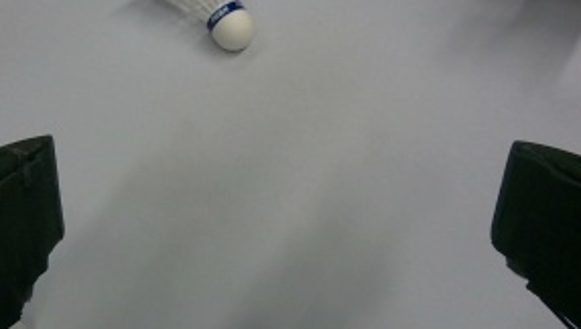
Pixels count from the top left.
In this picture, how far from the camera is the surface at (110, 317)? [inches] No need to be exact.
approx. 7 in
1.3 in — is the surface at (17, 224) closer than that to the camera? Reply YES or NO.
NO
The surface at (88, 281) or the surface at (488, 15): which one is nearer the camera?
the surface at (88, 281)
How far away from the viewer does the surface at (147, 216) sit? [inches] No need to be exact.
approx. 8 in
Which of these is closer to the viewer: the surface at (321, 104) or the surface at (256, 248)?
the surface at (256, 248)
